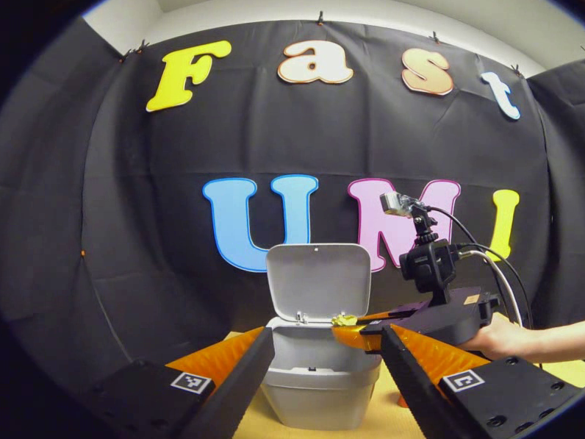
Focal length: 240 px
[request] Which is closer to where the photo was taken from, the spot at (500,175) or the spot at (321,262)? Reply in plain English.
[reply] The spot at (321,262) is nearer.
[request] What's the distance from my viewpoint to the spot at (219,184) (inches)? Reply in plain English.
[reply] Maybe 25.8 inches.
[request] Estimate the camera's range to the spot at (167,244). Use inches. Reply in plain English.
[reply] About 28.0 inches from the camera.
[request] Say the depth of the spot at (416,131). Use inches. Reply in plain English.
[reply] Close to 23.3 inches.
